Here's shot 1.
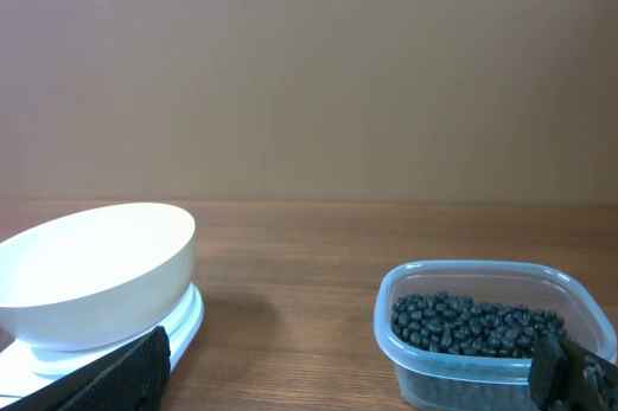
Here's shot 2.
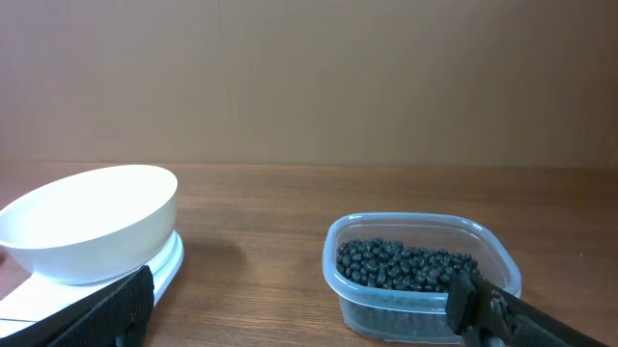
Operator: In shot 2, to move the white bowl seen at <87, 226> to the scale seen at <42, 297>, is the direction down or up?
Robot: down
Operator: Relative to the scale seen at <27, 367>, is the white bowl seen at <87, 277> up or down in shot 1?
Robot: up
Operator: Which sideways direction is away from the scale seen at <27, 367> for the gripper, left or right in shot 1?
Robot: right
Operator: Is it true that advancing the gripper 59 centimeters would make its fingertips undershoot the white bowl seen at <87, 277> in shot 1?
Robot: nope
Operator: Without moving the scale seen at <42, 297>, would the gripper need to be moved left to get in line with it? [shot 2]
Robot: yep
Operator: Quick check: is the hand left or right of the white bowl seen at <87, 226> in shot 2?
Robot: right
